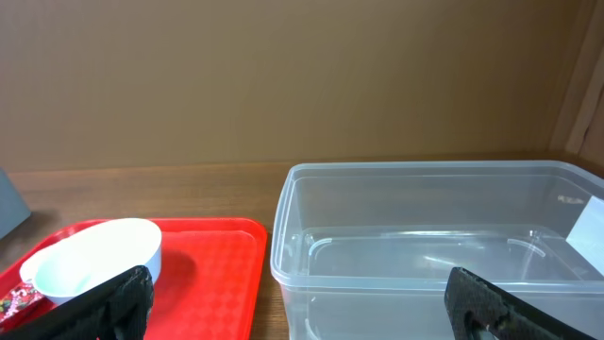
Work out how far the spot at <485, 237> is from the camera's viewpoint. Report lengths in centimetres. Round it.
roughly 38 cm

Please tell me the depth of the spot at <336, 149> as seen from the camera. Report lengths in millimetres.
roughly 610 mm

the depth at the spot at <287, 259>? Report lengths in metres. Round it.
roughly 0.25 m

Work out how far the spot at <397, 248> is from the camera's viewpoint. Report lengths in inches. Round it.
roughly 15 in

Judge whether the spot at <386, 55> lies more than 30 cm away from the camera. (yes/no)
yes

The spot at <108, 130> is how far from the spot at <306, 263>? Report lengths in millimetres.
roughly 480 mm

